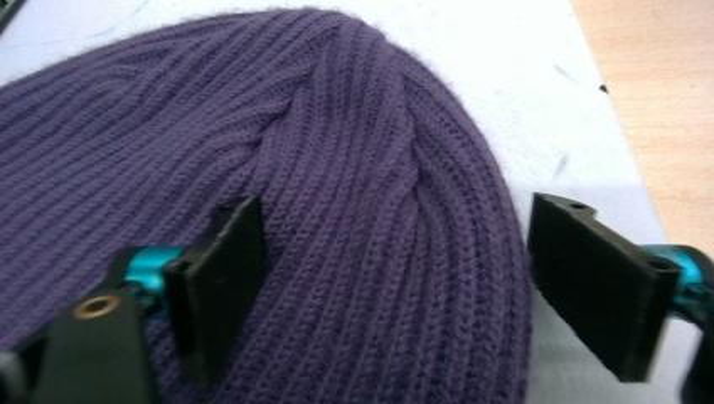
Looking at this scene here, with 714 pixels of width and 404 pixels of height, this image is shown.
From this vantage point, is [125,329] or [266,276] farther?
[266,276]

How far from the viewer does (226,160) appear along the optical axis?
94 mm

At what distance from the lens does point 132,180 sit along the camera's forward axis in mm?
94

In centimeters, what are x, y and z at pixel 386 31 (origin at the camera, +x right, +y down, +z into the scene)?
(1.3, -7.3, 15.6)

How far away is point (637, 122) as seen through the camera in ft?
0.470

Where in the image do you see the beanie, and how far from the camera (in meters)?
[354, 169], 0.092 meters

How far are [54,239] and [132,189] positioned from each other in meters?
0.023

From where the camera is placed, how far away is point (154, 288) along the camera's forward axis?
0.217 feet

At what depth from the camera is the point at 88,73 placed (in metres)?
0.114

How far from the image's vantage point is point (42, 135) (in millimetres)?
105

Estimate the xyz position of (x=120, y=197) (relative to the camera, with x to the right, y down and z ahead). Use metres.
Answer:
(-0.061, -0.001, 0.093)

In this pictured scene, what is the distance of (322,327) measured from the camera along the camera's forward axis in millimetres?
77

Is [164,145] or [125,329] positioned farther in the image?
[164,145]

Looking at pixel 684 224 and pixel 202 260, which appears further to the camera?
pixel 684 224

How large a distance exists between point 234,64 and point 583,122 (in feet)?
0.379

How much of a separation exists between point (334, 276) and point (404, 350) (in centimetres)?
2.2

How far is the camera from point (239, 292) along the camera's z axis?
0.075 meters

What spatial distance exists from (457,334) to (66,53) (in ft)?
0.681
